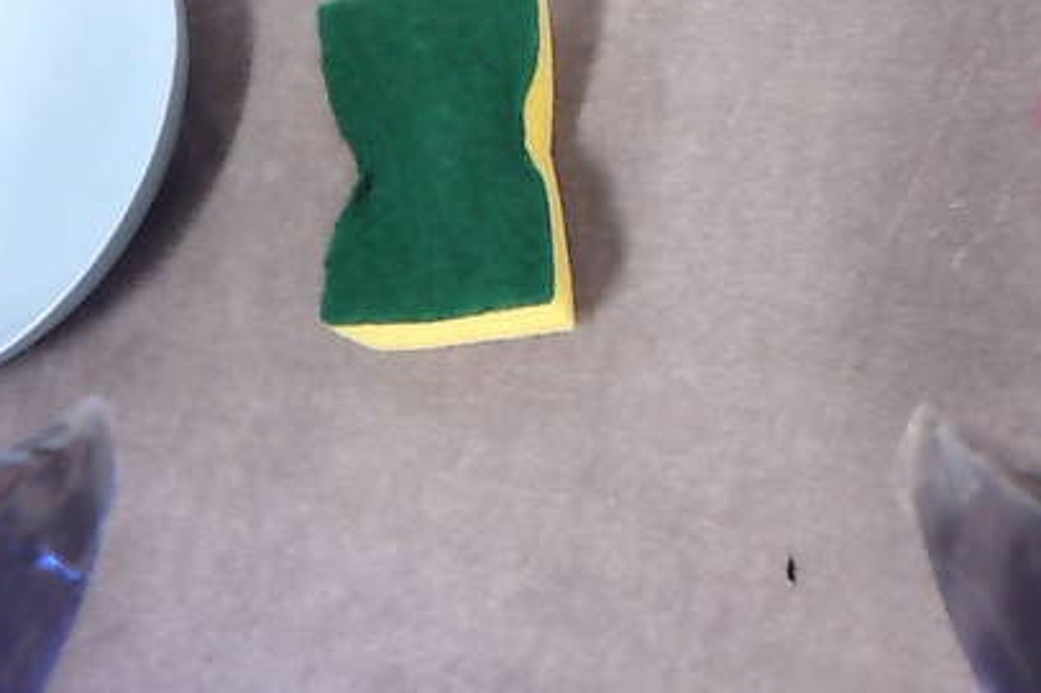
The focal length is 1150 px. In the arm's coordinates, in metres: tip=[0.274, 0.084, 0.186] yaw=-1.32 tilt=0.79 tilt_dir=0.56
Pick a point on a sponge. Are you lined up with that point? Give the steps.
Sponge: at (451, 233)
Going straight down, the gripper lands at: (721, 569)
Error right in the picture ≈ -0.061 m
Error up in the picture ≈ 0.082 m
Picture right, in the arm's axes = (cos(yaw), sin(yaw)) = (cos(-1.32), sin(-1.32)) = (0.248, -0.969)
Picture up, in the arm's axes = (-sin(yaw), cos(yaw)) = (0.969, 0.248)
Move = error right × picture right + error up × picture up = -0.061 × (0.248, -0.969) + 0.082 × (0.969, 0.248) = (0.064, 0.079) m
New position = tip + move = (0.274, 0.084) + (0.064, 0.079) = (0.338, 0.163) m
Distance to move = √(0.064² + 0.079²) = 0.102 m
Lined up (within 0.02 m)? 0.102 ≥ 0.02, so no
